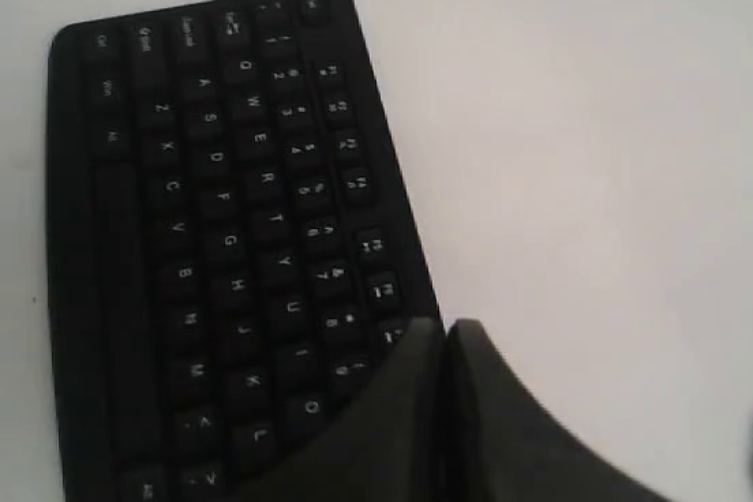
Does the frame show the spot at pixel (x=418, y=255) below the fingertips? No.
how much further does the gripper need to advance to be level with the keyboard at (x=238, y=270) Looks like 0.141 metres.
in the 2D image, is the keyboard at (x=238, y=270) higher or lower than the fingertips The keyboard at (x=238, y=270) is higher in the 2D image.
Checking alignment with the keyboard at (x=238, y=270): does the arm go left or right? I'm going with left.
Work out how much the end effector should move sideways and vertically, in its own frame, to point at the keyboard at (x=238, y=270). You'd move 0.078 metres to the left and 0.039 metres down.
